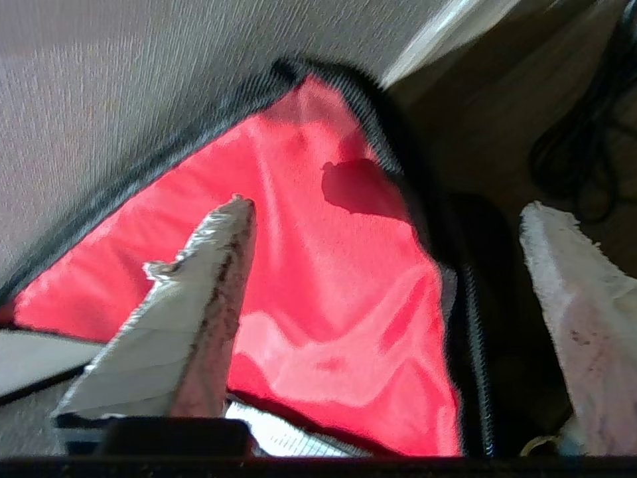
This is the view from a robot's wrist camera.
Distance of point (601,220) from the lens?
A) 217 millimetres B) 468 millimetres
A

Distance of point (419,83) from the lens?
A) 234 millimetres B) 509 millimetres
A

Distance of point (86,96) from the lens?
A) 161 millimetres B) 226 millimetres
A

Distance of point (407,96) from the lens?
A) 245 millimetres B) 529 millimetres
A

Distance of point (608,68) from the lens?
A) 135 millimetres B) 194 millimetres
B

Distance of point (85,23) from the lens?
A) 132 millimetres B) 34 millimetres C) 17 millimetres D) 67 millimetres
A

